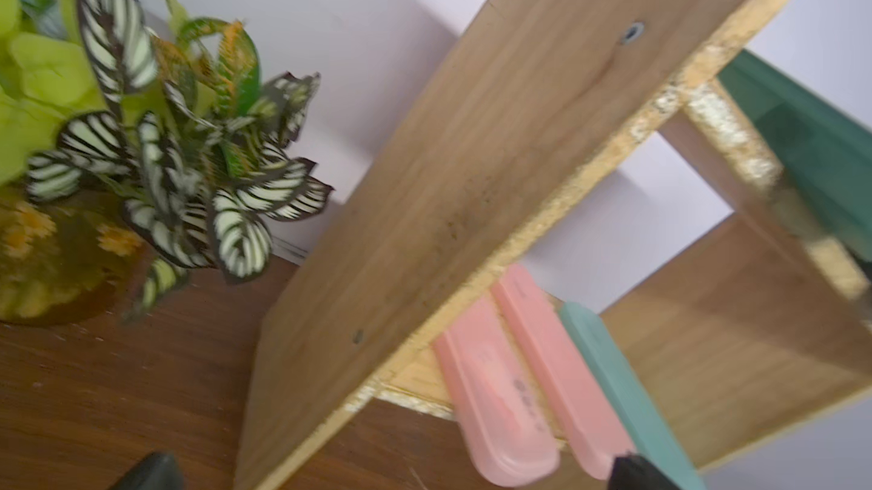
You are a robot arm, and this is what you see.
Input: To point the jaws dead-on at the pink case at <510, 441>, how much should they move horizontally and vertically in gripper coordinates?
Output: right by 6.5 centimeters / down by 14.1 centimeters
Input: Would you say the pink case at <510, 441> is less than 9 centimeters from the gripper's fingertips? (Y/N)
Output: N
